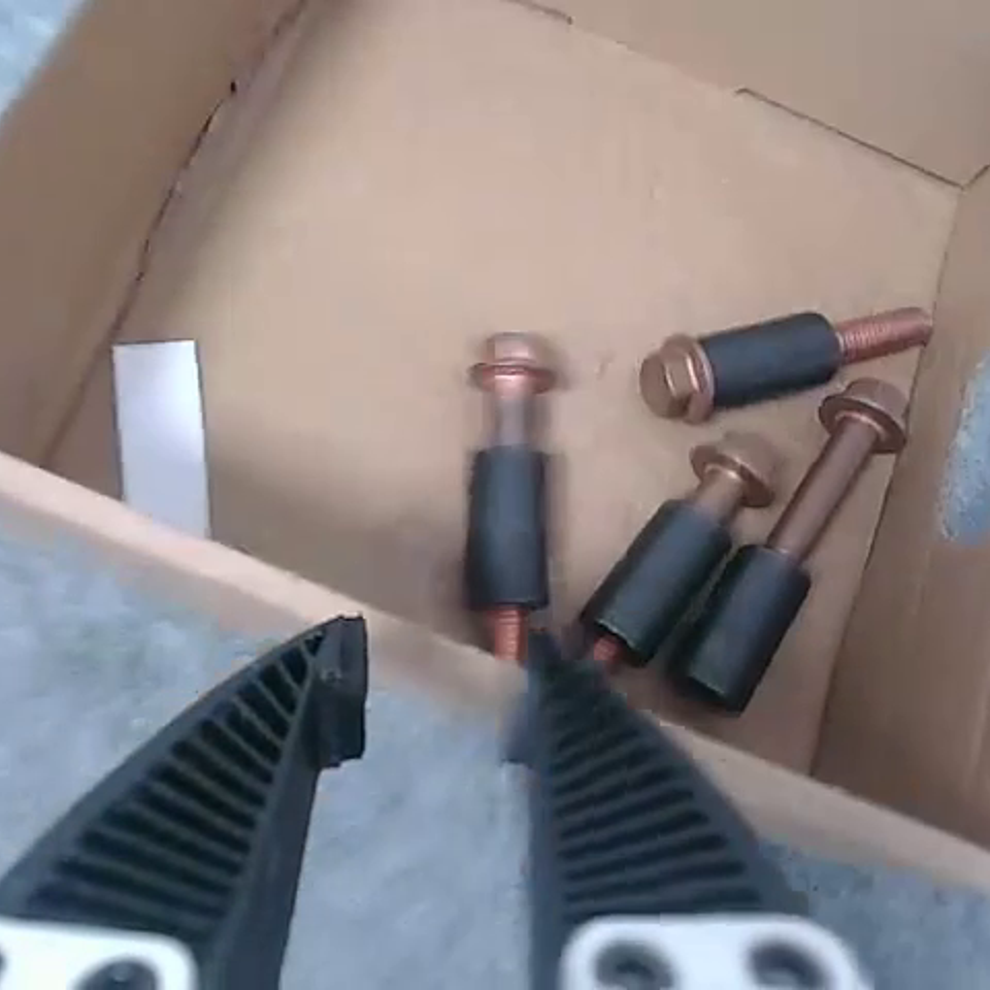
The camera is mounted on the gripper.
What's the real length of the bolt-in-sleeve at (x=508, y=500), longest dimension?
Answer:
Approx. 1.4in.
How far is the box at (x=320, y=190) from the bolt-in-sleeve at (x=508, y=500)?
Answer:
Approx. 3.6in.
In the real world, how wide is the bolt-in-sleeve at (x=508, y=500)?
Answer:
Approx. 0.7in.
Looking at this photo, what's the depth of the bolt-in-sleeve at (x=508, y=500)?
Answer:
Approx. 8.1in.
